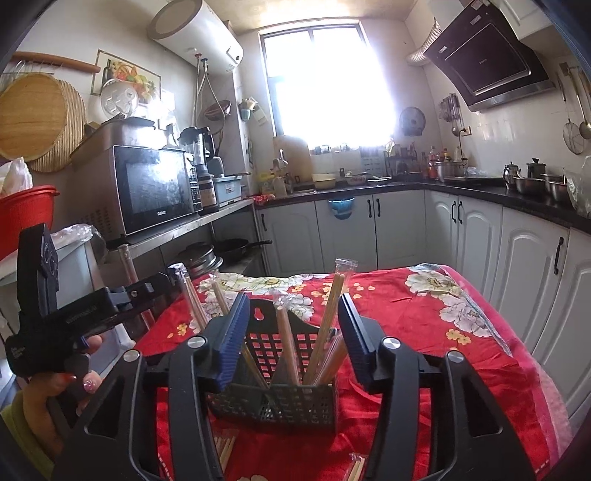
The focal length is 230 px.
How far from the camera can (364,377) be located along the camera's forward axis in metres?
0.07

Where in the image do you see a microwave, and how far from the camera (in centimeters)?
(155,189), 62.6 centimeters

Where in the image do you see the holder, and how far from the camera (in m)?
(273,403), 0.199 m

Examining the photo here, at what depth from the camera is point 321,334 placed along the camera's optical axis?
232 millimetres

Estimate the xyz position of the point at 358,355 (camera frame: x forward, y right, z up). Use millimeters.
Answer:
(77, 25, -43)

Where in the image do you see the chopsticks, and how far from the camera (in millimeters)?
(329, 322), 229 millimeters

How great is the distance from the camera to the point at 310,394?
18.2 cm

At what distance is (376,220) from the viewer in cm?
152.8

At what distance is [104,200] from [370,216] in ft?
4.94

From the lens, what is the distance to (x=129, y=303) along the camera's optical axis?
5.59 inches

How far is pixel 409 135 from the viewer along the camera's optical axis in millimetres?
1779

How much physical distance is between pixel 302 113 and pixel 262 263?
1.49 m

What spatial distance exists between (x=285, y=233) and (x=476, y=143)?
1.71 m

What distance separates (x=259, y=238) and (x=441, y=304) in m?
1.37

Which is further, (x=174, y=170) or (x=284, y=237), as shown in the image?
(x=284, y=237)

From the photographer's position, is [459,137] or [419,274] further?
[459,137]

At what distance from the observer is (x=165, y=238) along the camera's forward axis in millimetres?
623

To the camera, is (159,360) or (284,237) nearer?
(159,360)

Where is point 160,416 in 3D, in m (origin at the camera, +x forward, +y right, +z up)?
(0.222, -0.201, -0.262)

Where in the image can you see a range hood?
(488, 59)

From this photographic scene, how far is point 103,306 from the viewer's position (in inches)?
4.29
